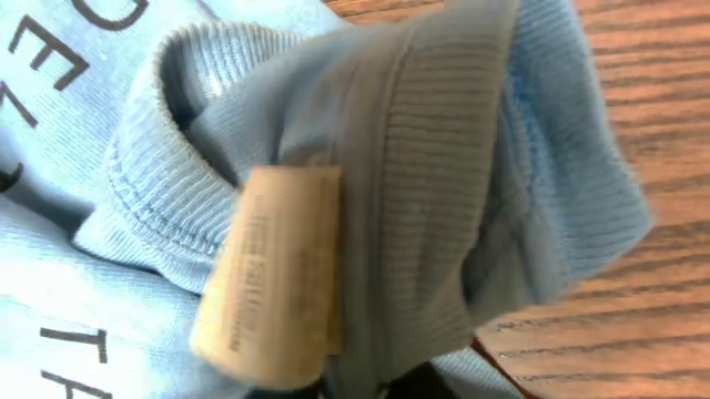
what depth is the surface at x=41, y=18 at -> I'd say 0.106 metres.
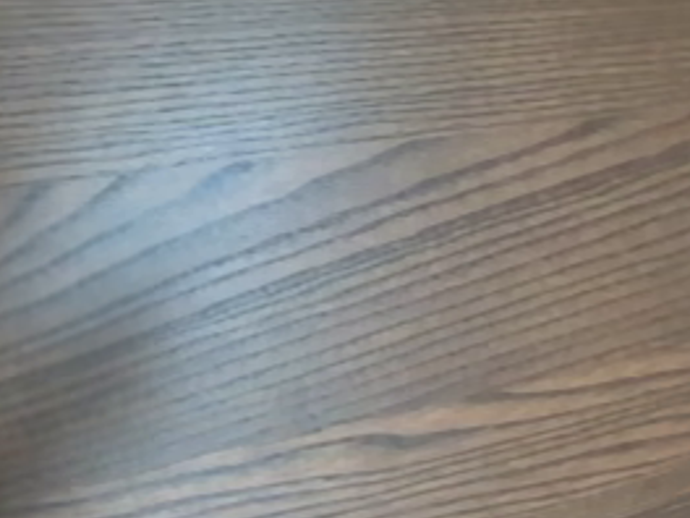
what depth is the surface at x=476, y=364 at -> I'd say 0.399 metres.
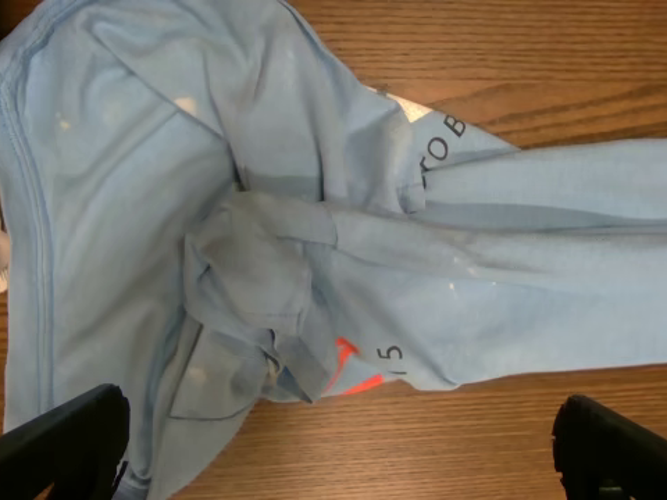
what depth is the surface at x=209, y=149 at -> I'd say 0.272 metres.
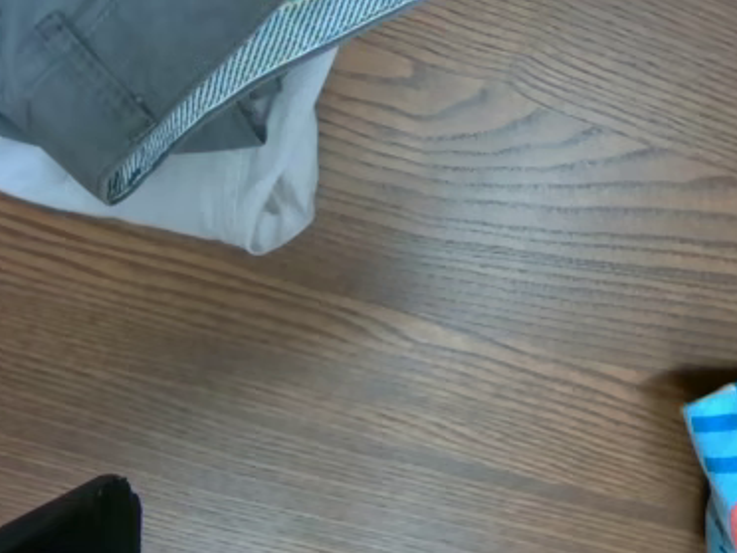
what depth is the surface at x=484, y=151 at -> I'd say 0.325 metres.
